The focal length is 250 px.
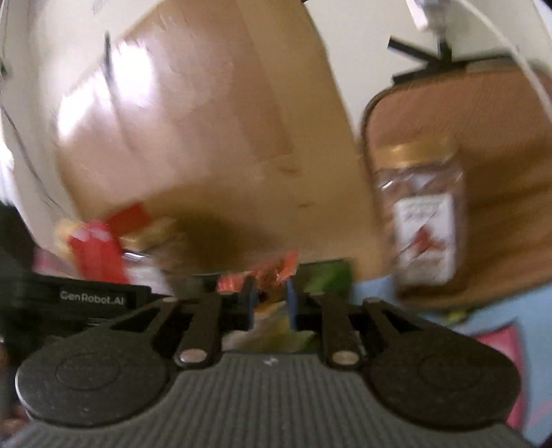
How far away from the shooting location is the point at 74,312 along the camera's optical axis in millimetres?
98

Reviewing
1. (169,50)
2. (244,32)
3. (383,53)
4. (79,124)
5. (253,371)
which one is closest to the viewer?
(253,371)

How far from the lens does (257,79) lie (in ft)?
1.089

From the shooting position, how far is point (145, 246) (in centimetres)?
36.1

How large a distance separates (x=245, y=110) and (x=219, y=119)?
48 mm

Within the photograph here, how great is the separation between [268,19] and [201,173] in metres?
0.279

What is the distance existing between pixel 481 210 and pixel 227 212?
0.411 m

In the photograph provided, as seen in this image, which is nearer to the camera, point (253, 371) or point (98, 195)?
point (253, 371)

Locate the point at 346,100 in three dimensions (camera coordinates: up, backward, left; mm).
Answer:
(163, -308, -106)

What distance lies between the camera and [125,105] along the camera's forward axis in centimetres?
42.5

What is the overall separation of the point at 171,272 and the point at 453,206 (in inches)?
14.67

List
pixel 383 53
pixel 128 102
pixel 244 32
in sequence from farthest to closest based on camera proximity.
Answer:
pixel 128 102
pixel 244 32
pixel 383 53

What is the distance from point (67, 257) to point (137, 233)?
29.5 cm

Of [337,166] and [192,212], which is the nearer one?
[337,166]

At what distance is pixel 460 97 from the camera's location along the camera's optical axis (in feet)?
0.764

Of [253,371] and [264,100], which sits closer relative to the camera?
[253,371]

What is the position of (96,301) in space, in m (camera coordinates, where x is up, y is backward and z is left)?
(-0.042, -0.107, 0.089)

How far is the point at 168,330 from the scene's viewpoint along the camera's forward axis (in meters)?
0.070

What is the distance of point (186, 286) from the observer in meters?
0.306

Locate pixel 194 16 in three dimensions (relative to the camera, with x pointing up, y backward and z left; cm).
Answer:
(33.6, -30.9, 12.2)

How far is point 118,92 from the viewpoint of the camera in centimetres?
41.8

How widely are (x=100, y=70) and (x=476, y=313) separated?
76.6 centimetres

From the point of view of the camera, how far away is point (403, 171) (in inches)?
9.04
